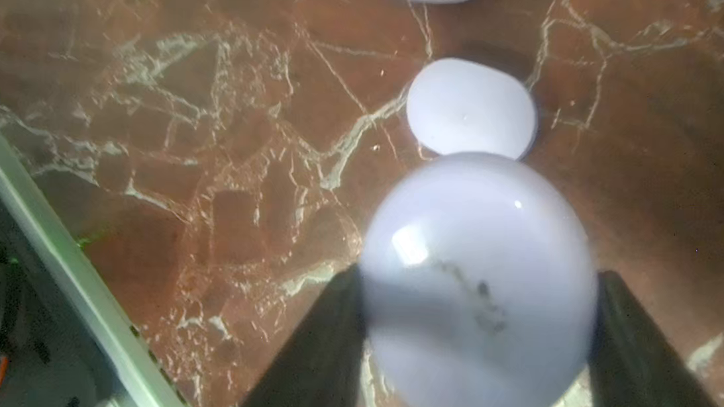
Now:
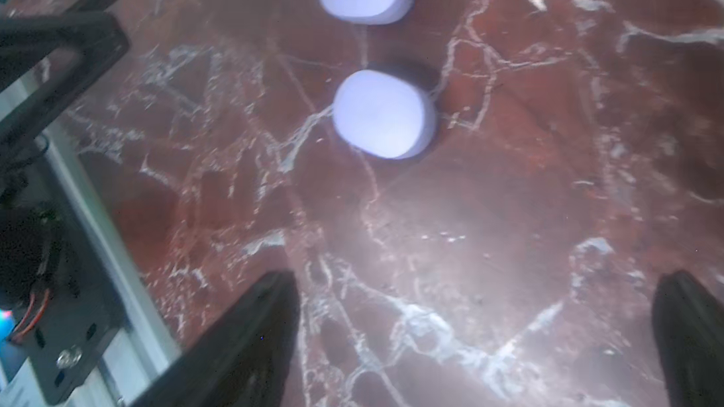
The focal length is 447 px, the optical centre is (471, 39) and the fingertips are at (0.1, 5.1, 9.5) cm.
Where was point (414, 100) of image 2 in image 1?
[517, 93]
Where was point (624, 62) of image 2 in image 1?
out of view
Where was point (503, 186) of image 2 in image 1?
[629, 196]
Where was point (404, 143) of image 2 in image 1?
[508, 145]
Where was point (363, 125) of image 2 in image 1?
[449, 125]
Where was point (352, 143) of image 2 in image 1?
[429, 148]
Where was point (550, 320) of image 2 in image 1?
[709, 359]
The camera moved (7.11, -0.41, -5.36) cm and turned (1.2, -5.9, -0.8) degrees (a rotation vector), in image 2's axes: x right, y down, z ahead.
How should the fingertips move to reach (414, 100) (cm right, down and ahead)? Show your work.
In image 1: (517, 93)
Lens distortion: small
Corrected for the turn = (517, 93) rotated by (-1.2, 5.9, 0.8) degrees = (564, 104)
Parallax in x = 564 - 414 = 150 px
Pixels from centre = 564 - 471 = 93 px
Depth = (focal length * move right - pixels from centre * move ahead) / parallax = (447 * 7.11 - 93 * (-5.36)) / 150 = (3178.17 - (-498.48)) / 150 = 3676.65 / 150 = 24.5 cm
Right of the camera = (x - centre x) * depth / focal length = (414 - 471) * 24.5 / 447 = -3.1 cm
Down from the camera = (y - centre y) * depth / focal length = (100 - 39) * 24.5 / 447 = 3.3 cm
From the fingertips = (right, down, depth) - fingertips = (-3.1, 3.3, 24.5) - (0.1, 5.1, 9.5) = (-3.2, -1.8, 15.0) cm
Would closing now pinch that exact spot? no
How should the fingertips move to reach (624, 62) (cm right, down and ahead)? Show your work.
In image 1: out of view, so can't triangulate
Depth: about 23.3 cm
Right of the camera = (x - centre x) * depth / focal length = (624 - 471) * 23.3 / 447 = 8.0 cm
Down from the camera = (y - centre y) * depth / focal length = (62 - 39) * 23.3 / 447 = 1.2 cm
From the fingertips = (right, down, depth) - fingertips = (8.0, 1.2, 23.3) - (0.1, 5.1, 9.5) = (7.9, -3.9, 13.8) cm
Would closing now pinch that exact spot? no
